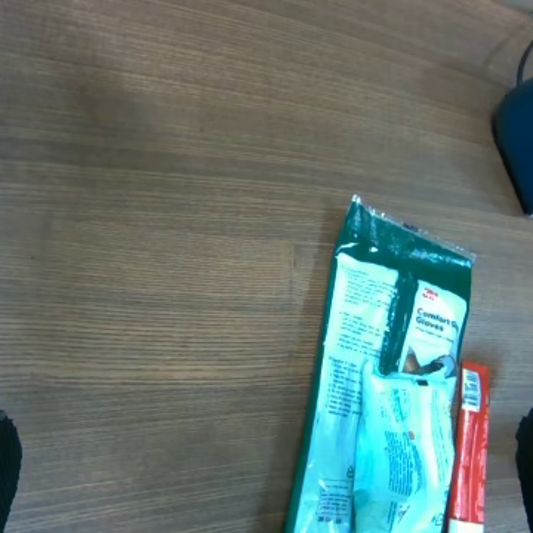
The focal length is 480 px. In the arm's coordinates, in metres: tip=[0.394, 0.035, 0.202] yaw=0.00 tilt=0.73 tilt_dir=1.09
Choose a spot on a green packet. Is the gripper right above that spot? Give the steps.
Green packet: pixel (401, 273)
Going straight down, the gripper lands at: (131, 381)
Offset right in the image ≈ 0.198 m
Offset up in the image ≈ 0.079 m
Image right, in the arm's axes = (cos(yaw), sin(yaw)) = (cos(0.00), sin(0.00)) = (1.000, 0.000)
Image up, in the arm's axes = (-sin(yaw), cos(yaw)) = (0.000, 1.000)
Move = offset right · image right + offset up · image up = 0.198 · (1.000, 0.000) + 0.079 · (0.000, 1.000) = (0.198, 0.079) m
New position = tip + move = (0.394, 0.035) + (0.198, 0.079) = (0.592, 0.114) m
Length of the move = √(0.198² + 0.079²) = 0.213 m
Lined up (within 0.02 m)? 0.213 ≥ 0.02, so no
